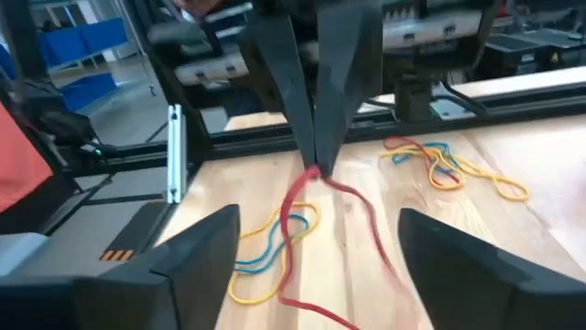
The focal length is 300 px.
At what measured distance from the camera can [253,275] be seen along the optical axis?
298 millimetres

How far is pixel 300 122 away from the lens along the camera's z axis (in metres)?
0.129

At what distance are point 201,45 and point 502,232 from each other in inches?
12.24

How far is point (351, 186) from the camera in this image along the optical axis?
389 millimetres

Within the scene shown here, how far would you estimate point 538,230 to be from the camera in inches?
11.03

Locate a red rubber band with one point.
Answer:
[285, 210]

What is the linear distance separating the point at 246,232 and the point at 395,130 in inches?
10.96

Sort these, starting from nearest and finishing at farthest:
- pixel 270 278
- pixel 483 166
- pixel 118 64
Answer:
pixel 270 278, pixel 483 166, pixel 118 64

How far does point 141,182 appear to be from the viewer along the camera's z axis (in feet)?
1.686

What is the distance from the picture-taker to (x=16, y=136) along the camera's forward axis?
1.929 metres

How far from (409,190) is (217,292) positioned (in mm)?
324

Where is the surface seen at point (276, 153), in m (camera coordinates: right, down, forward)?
(-0.032, -0.021, 0.504)

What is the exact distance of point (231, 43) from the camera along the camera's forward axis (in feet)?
0.568

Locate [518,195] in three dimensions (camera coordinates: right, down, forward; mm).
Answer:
(245, 32, 321)

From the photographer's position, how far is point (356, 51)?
136 mm

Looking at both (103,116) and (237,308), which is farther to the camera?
(103,116)

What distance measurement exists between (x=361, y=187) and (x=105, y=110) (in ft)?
14.074

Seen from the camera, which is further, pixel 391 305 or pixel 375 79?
pixel 391 305
